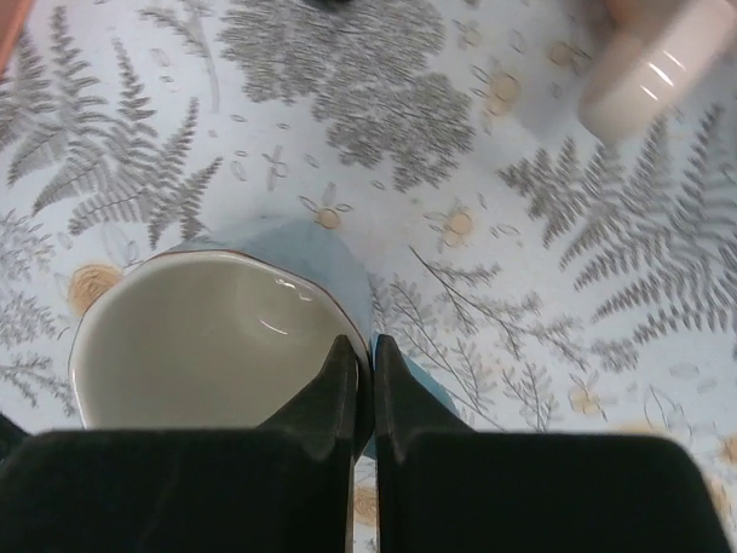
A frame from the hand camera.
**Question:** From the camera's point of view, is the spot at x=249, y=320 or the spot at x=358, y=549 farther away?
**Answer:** The spot at x=358, y=549.

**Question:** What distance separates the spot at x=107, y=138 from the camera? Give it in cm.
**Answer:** 23.0 centimeters.

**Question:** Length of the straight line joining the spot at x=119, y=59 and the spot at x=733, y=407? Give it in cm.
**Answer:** 33.2 centimeters.

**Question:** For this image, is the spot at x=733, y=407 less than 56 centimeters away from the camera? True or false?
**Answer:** True.

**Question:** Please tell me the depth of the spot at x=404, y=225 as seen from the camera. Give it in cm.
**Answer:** 22.1 centimeters.

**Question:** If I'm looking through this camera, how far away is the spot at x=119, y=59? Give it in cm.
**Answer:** 21.8 centimeters.

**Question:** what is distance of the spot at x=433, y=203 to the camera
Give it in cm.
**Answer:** 21.6 centimeters.

